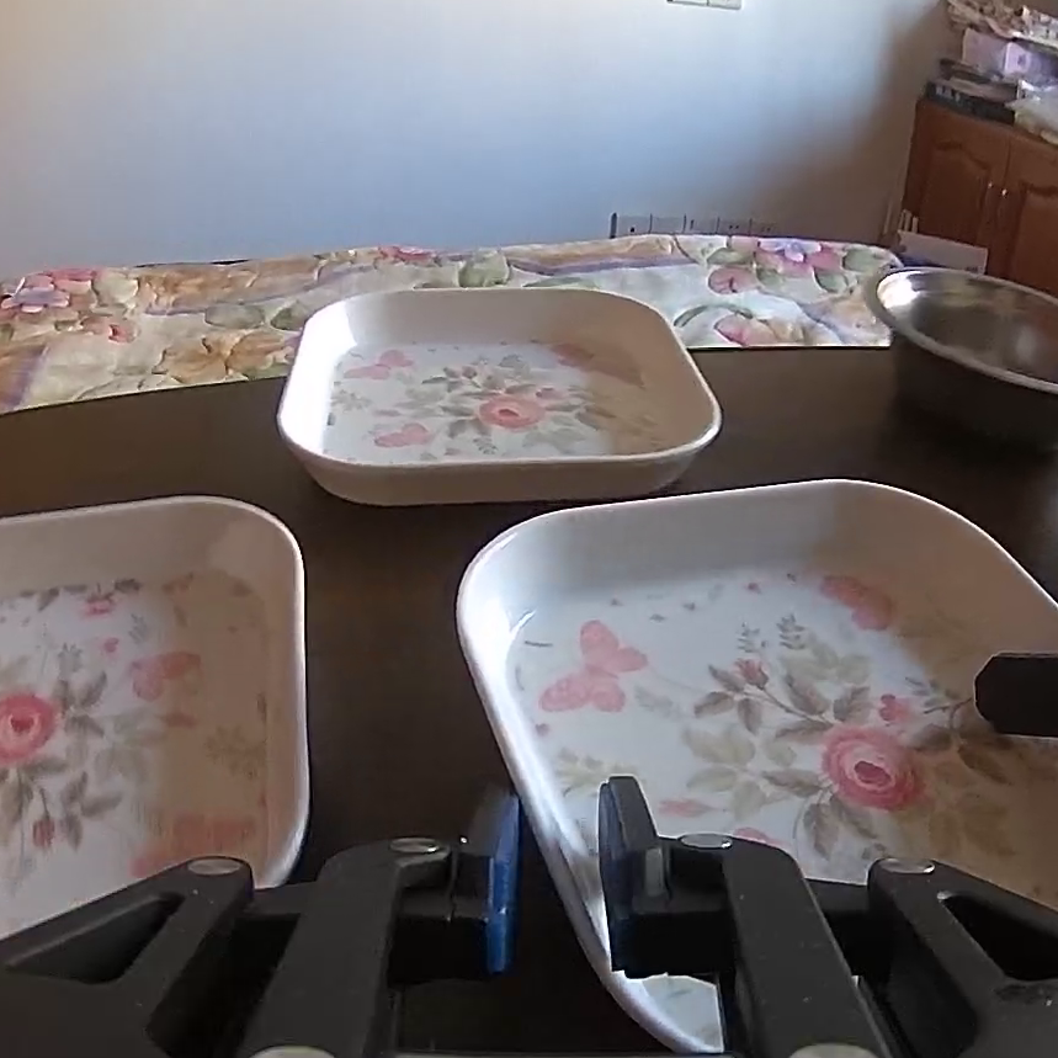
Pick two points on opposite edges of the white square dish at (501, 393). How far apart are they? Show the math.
True size ≈ 14.8 cm
Edges: (282, 399), (709, 391)
Size in the image = √((709 − 282)² + (399 − 391)²) = 427 px
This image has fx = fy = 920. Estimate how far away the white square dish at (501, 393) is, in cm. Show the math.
Distance = focal length × true size ÷ size in the image = 920 × 14.8 ÷ 427 = 31.9 cm
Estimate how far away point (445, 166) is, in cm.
183.4
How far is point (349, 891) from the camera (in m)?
0.089
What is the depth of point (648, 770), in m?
0.182
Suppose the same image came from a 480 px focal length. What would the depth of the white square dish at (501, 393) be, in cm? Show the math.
Distance = focal length × true size ÷ size in the image = 480 × 14.8 ÷ 427 = 16.6 cm
